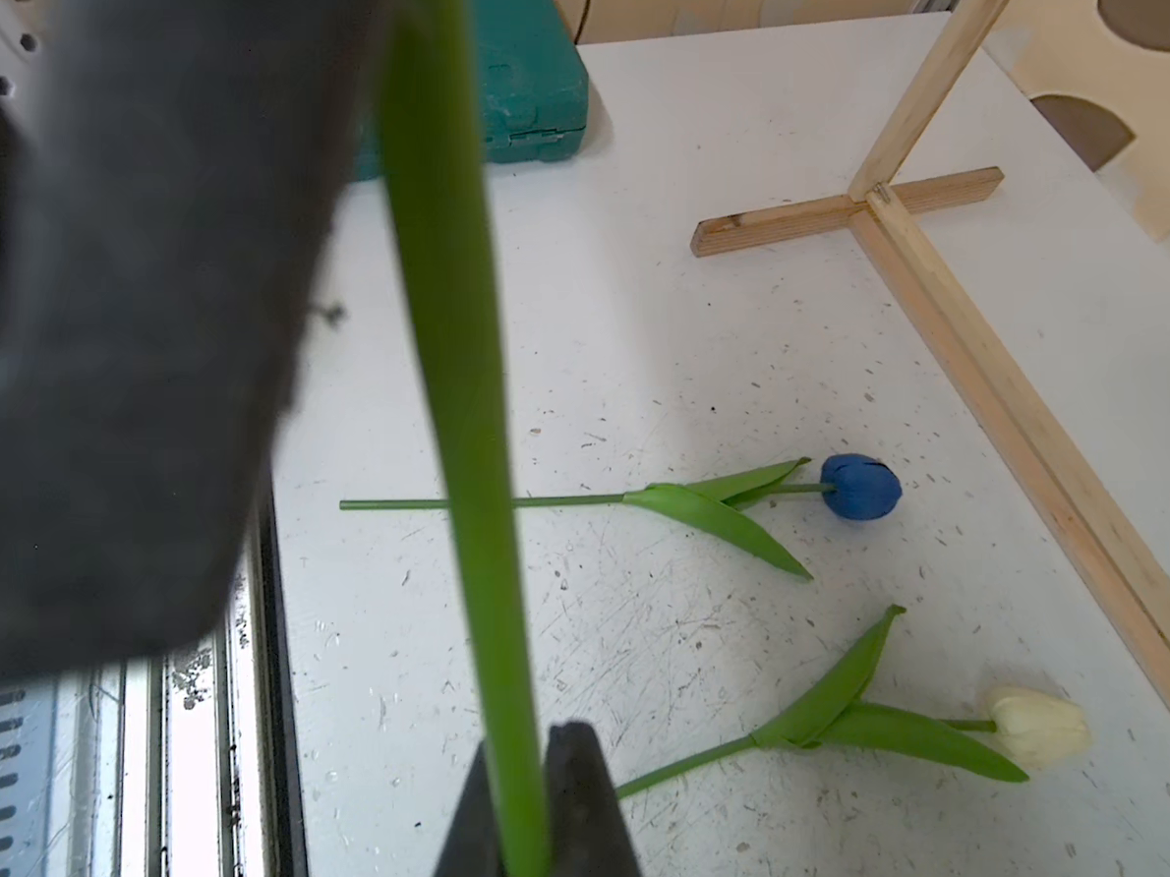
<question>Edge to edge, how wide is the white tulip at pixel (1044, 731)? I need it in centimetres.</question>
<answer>approx. 4.0 cm</answer>
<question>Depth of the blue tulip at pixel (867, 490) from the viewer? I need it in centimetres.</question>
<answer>approx. 37.5 cm</answer>
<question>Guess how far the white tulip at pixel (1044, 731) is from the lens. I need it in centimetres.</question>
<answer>approx. 31.5 cm</answer>
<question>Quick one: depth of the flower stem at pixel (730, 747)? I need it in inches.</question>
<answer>approx. 12.7 in</answer>
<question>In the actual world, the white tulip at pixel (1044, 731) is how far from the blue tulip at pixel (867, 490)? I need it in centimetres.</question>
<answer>approx. 12.9 cm</answer>
